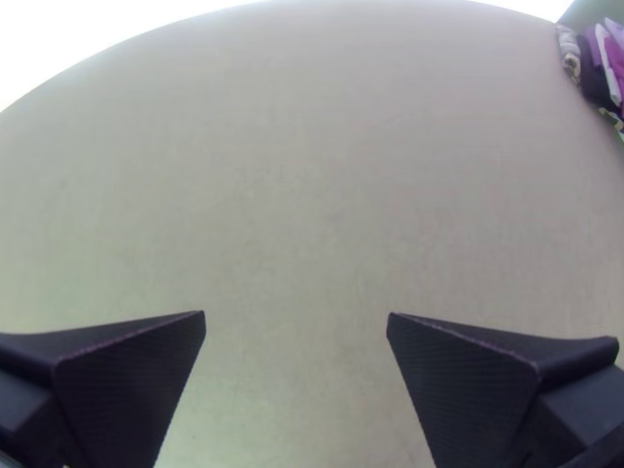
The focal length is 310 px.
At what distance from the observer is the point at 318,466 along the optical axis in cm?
20.1

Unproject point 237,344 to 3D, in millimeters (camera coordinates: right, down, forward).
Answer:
(-56, 84, 222)

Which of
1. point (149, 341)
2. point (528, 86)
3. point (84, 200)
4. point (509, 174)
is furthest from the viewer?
point (528, 86)

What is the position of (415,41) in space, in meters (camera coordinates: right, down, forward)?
(0.131, -0.239, 0.319)

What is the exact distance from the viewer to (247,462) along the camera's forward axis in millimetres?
198

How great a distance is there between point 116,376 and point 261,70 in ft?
1.000

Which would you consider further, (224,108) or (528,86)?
(528,86)

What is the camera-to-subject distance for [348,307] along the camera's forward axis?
0.236 meters

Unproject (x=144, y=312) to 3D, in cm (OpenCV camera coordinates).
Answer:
(-13.5, 6.3, 22.0)

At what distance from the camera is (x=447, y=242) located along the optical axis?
257 mm

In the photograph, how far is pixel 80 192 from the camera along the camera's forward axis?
238 millimetres

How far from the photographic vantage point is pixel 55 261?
22.0 cm

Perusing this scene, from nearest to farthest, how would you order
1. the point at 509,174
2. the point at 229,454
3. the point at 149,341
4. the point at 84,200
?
the point at 149,341 → the point at 229,454 → the point at 84,200 → the point at 509,174

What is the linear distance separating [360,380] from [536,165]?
12.13 inches

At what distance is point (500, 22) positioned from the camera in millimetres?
370

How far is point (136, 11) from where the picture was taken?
0.998 ft

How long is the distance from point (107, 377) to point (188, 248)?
7.68 inches

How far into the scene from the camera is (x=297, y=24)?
308 millimetres

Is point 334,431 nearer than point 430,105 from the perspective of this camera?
Yes

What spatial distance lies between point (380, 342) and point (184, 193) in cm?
20.2

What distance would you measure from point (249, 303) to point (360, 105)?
208 mm

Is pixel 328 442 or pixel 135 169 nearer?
pixel 328 442

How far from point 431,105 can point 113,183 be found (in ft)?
1.072
